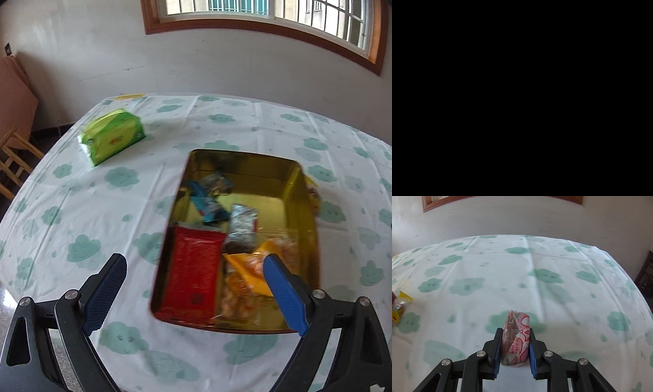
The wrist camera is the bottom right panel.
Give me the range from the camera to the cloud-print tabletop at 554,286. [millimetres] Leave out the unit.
195

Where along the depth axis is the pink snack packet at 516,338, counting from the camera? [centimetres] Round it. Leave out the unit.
9

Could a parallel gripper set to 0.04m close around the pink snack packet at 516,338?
Yes.

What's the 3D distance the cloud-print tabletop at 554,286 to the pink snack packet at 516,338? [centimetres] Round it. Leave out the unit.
13

